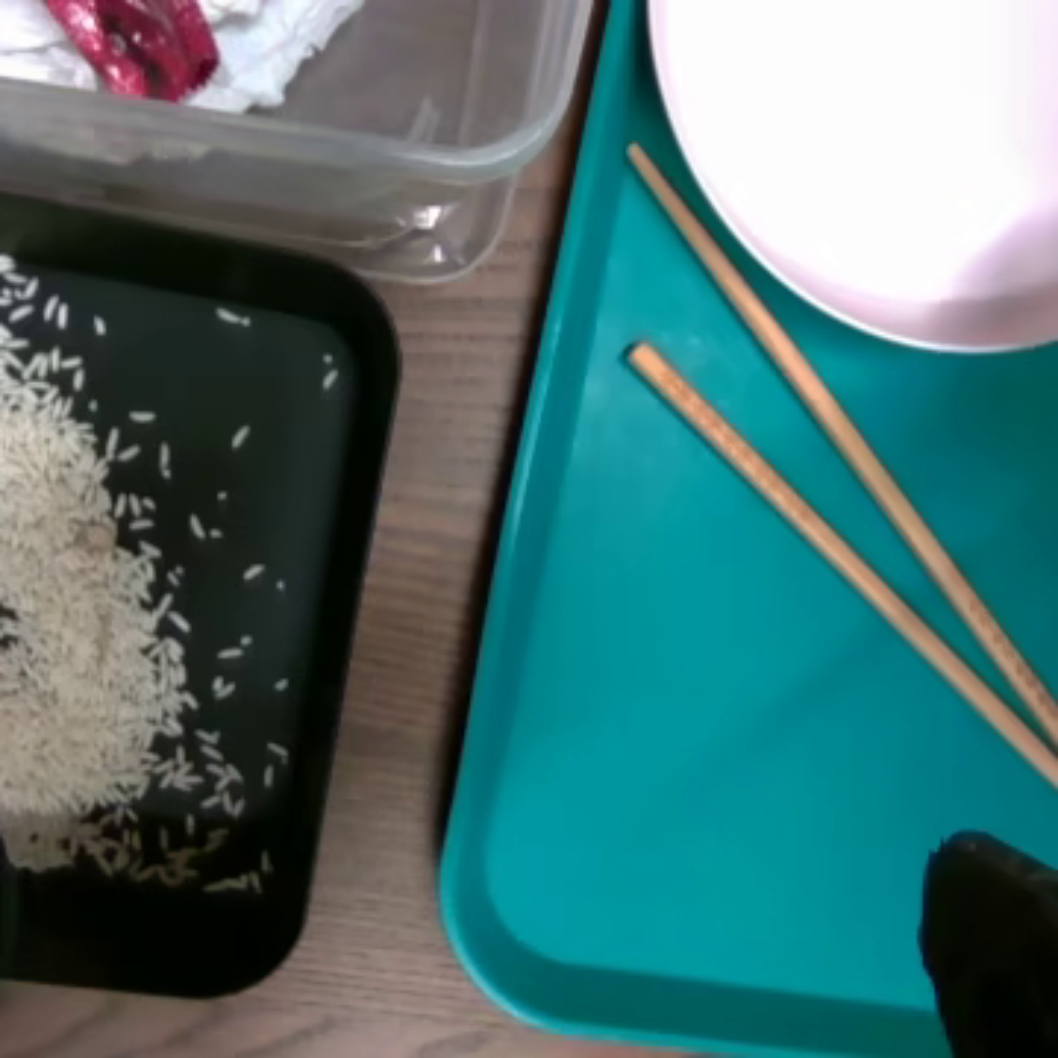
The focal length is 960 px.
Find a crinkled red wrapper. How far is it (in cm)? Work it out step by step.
Position in the image: (148, 42)
Opposite edges: (80, 51), (216, 51)
Span in the image = 216 - 80 = 136 px
Real span ≈ 3.2 cm
Depth = focal length × real span / span in the image = 960 × 3.2 / 136 = 22.6 cm
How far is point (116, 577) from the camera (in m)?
0.265
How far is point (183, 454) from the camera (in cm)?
26.5
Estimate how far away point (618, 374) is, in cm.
27.9
